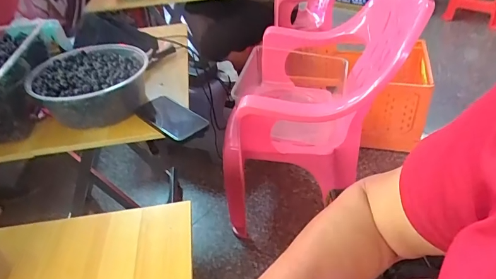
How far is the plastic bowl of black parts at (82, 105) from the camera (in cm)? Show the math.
Opposite edges: (24, 85), (146, 70)
Actual span: about 26.9 cm
Span in the image = sqrt((146 - 24)^2 + (85 - 70)^2) = 123 px
Focal length: about 360 px
Depth = focal length * actual span / span in the image = 360 * 26.9 / 123 = 78.7 cm
